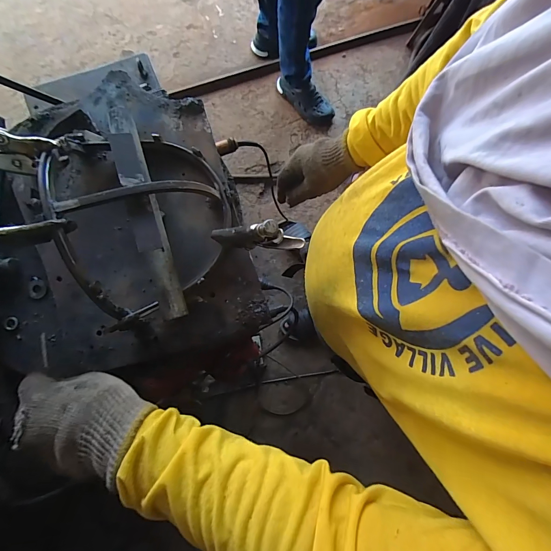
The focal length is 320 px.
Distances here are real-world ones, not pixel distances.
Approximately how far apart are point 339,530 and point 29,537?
4.878 feet

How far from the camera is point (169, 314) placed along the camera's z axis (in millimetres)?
398

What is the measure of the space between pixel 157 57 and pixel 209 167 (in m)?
1.29

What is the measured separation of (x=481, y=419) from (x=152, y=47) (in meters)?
1.78

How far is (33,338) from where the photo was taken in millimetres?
460

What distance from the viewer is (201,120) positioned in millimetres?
472

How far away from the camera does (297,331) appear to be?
4.071ft

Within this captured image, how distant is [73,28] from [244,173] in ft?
3.54

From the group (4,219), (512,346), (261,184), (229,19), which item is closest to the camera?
(512,346)

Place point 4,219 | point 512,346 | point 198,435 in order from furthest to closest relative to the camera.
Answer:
point 4,219 → point 198,435 → point 512,346

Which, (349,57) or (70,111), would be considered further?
(349,57)

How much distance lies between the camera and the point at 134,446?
0.26m

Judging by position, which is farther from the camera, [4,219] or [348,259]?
[4,219]

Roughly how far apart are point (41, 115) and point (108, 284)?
0.27m

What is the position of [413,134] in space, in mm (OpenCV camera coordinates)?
(98, -101, 231)

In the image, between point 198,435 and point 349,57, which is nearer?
point 198,435

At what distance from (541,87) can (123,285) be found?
1.507 ft

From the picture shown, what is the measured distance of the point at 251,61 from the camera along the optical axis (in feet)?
4.62

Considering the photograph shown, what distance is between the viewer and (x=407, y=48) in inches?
56.47

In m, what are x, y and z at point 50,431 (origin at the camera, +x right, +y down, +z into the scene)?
(-0.190, 0.132, 0.274)

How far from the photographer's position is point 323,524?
0.769ft

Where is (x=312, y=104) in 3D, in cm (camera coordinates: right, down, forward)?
(15.1, -70.7, 133.8)

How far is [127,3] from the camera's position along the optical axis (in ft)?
4.97
